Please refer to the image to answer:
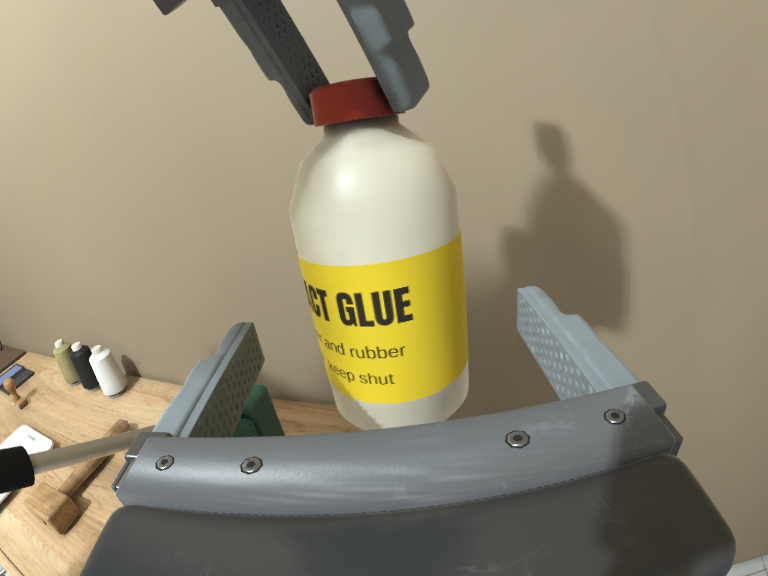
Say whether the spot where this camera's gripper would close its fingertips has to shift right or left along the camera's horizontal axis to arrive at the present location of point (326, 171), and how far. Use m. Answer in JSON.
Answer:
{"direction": "left", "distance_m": 0.023}

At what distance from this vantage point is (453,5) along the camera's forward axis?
331 mm

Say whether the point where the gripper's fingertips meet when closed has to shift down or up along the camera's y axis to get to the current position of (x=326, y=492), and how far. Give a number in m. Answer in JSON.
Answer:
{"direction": "down", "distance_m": 0.019}

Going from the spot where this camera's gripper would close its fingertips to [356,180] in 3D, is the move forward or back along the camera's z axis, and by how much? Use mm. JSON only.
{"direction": "back", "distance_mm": 19}

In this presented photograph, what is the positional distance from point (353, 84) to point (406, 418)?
15.1cm

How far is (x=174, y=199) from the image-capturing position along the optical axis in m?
0.51

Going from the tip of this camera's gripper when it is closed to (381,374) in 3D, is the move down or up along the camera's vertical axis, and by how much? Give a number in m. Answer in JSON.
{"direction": "down", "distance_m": 0.023}

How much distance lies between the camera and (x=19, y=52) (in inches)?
18.00

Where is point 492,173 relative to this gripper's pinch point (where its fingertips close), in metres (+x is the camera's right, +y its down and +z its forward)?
(0.116, -0.139, 0.240)

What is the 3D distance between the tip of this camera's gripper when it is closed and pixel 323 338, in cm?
3.7

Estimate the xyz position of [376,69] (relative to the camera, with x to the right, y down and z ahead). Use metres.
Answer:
(-0.003, -0.083, 0.134)

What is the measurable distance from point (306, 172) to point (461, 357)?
113 mm

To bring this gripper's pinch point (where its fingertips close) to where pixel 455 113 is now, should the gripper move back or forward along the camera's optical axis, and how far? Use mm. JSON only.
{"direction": "forward", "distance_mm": 221}

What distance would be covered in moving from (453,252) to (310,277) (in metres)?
0.06

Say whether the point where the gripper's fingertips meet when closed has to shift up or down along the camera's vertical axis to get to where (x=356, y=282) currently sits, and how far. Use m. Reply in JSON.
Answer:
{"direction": "up", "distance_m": 0.018}

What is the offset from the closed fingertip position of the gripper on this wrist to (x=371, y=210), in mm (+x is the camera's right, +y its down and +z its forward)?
(-6, -45, -19)

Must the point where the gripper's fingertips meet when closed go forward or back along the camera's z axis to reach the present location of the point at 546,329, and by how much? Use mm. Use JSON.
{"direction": "back", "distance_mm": 37}

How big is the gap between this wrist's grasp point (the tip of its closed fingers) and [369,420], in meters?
0.06

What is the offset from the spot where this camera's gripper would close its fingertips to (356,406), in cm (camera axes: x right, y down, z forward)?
(-1.5, 4.3, 2.6)

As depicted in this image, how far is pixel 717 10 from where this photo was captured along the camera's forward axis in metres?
0.24
